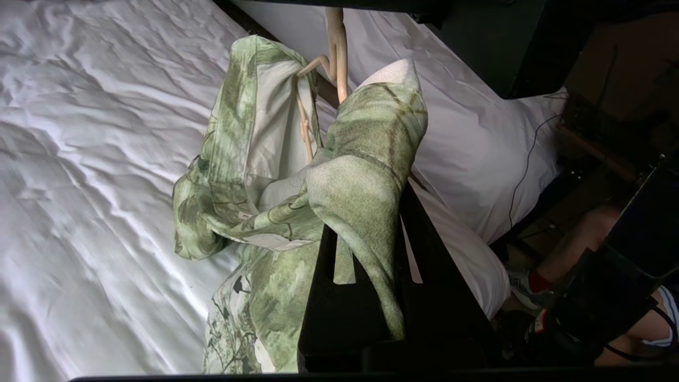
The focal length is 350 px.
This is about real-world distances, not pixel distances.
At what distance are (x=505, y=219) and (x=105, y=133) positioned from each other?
1199 mm

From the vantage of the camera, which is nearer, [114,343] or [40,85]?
[114,343]

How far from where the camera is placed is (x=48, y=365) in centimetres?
31.1

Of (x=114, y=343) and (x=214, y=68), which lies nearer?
(x=114, y=343)

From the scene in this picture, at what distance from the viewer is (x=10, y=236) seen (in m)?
0.372

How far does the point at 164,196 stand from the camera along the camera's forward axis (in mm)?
487

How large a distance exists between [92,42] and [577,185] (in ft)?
4.726

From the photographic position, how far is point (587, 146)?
0.917 metres

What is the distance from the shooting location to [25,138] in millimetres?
459

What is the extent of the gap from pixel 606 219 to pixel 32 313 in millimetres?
1501

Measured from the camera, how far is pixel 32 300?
0.345m

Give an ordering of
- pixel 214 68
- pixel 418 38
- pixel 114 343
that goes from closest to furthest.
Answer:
1. pixel 114 343
2. pixel 214 68
3. pixel 418 38

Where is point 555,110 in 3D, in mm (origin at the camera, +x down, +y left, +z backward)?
(-357, -903, -1427)

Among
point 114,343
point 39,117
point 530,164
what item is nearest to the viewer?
point 114,343

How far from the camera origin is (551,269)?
4.411ft

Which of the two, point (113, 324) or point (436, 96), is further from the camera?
point (436, 96)

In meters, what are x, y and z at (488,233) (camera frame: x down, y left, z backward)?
(0.141, -0.544, -1.253)

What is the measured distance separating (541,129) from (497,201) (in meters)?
0.338

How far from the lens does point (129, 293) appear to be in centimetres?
38.4

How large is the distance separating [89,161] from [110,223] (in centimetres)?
11.3

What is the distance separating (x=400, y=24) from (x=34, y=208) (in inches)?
53.11

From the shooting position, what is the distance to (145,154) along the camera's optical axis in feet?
1.709

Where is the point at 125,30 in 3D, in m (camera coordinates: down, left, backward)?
(-0.348, 0.454, -0.713)
